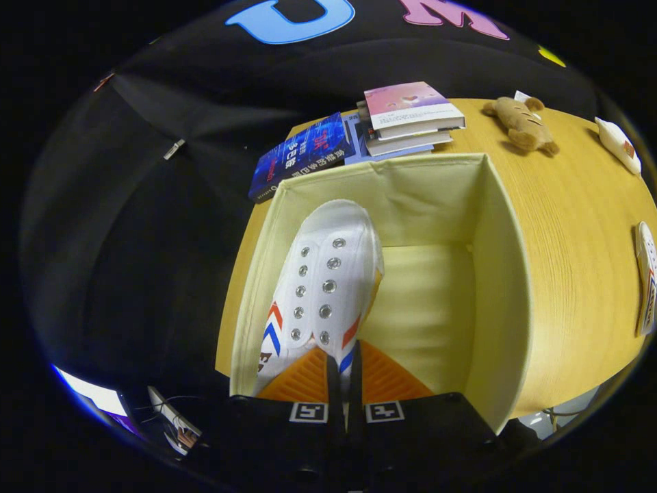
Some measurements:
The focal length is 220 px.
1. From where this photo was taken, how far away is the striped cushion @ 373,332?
No striped cushion in view, so I can't say.
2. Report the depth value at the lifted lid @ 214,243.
I don't see the lifted lid anywhere in the frame.
3. Where in the image do you see a blue book, and how far from the camera (in cm)?
299,157, 44.0 cm
4. How far away from the viewer does the surface at 319,170 sit?
43.2 cm
5. Point to a pale yellow fabric storage box, then give the depth in cm.
505,274, 12.7 cm
